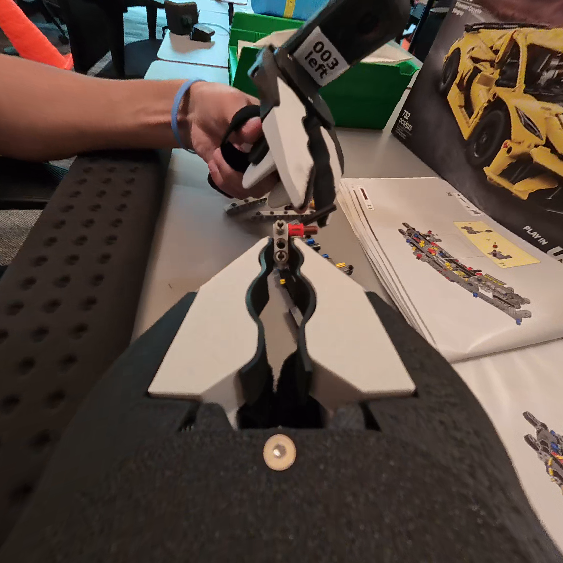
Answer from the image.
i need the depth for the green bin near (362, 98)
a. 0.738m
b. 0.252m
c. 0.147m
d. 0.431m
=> d
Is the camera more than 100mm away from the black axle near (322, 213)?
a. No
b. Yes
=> b
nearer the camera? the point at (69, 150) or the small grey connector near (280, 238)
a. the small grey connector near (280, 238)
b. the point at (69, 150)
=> a
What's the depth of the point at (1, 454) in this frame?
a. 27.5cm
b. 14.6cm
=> b
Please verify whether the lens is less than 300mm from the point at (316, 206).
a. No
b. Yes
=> b
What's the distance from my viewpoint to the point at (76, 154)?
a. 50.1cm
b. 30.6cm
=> b
